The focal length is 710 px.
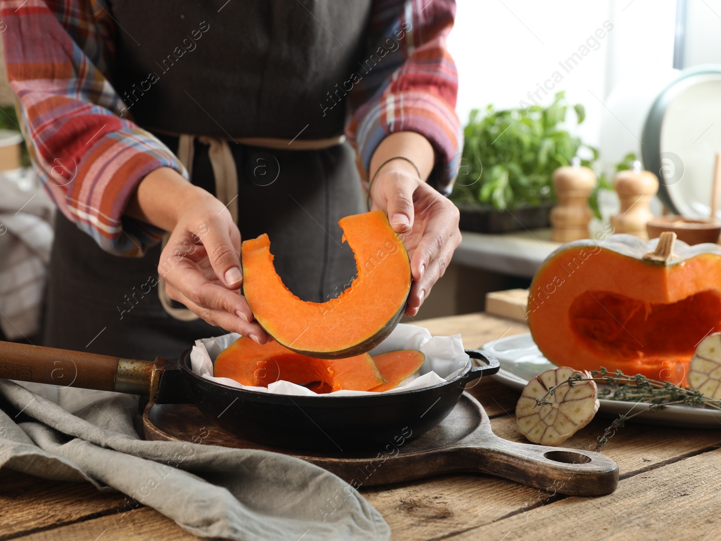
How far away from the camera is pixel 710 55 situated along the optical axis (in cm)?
227

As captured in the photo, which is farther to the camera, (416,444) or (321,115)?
(321,115)

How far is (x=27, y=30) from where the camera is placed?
1037mm

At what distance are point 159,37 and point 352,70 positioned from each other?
34cm

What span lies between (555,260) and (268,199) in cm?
51

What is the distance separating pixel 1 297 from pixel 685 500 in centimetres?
207

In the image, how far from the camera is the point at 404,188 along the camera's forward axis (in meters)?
0.83

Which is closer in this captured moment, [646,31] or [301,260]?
[301,260]

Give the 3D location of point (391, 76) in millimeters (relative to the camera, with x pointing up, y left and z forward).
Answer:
(331, -53, 1206)

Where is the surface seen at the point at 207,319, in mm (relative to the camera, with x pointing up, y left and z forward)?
(-57, 179, 832)

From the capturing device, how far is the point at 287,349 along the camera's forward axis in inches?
31.1

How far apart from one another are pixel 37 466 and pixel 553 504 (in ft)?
1.59

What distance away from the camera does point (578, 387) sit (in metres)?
0.78

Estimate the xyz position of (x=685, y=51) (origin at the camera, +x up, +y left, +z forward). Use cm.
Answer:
(72, -108, 234)

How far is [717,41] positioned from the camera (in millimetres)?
2243

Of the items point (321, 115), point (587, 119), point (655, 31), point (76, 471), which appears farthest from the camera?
point (587, 119)

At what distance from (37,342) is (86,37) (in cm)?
155

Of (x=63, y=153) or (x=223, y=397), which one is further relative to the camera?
(x=63, y=153)

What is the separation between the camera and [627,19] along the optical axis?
249 centimetres

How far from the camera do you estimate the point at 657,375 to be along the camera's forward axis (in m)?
0.95

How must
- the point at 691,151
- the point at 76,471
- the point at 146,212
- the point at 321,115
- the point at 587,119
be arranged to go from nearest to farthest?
the point at 76,471, the point at 146,212, the point at 321,115, the point at 691,151, the point at 587,119

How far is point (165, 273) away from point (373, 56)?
63 centimetres

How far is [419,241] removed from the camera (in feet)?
2.73
